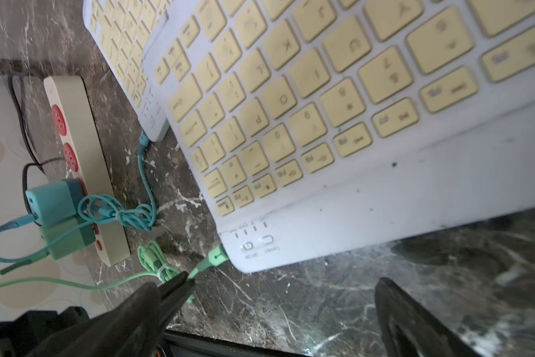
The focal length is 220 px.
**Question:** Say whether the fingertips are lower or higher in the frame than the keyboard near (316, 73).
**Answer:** lower

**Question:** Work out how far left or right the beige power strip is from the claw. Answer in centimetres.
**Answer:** left 24.6

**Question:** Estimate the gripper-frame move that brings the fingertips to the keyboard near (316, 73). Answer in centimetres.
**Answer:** right 1.8, up 7.9, forward 2.9

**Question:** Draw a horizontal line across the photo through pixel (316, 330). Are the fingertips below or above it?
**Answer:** above

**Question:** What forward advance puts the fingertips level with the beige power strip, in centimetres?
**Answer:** 20.7

